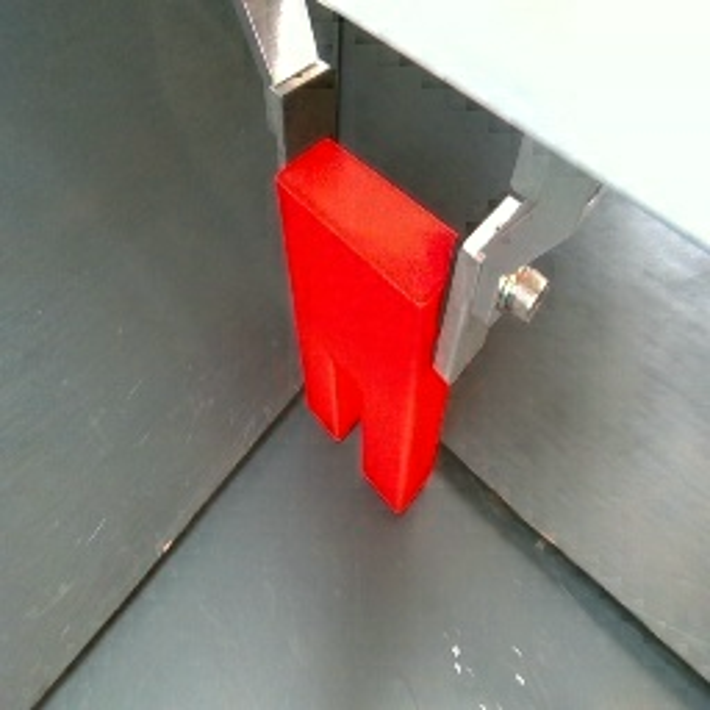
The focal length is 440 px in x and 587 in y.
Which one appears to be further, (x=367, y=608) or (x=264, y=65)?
(x=367, y=608)

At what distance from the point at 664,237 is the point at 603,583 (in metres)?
0.105

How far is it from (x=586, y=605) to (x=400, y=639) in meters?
0.079

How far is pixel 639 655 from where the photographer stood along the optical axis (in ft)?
0.562

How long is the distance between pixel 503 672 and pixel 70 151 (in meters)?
0.220

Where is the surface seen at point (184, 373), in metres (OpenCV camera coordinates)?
(-0.068, 0.005, 0.181)

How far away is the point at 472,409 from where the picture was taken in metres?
0.195

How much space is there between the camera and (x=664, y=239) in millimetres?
165

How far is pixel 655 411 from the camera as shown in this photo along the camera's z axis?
0.542 ft

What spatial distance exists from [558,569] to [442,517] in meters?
0.051

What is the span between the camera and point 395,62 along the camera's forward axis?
214mm

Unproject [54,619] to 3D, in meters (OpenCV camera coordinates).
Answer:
(-0.105, 0.071, 0.155)

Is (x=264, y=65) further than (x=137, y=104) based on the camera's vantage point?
No

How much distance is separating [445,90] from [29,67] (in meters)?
0.167

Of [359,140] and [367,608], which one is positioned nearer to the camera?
[367,608]

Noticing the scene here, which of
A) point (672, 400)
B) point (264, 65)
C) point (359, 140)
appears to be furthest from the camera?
point (359, 140)

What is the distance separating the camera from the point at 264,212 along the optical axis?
7.97 inches

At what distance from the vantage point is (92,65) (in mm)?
161

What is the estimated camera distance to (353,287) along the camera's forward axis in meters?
0.141

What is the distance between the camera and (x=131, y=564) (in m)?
0.170

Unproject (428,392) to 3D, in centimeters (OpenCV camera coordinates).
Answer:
(2.9, 0.9, 15.3)

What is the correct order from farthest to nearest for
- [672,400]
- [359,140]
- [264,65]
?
[359,140] → [672,400] → [264,65]

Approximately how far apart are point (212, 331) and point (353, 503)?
85 millimetres
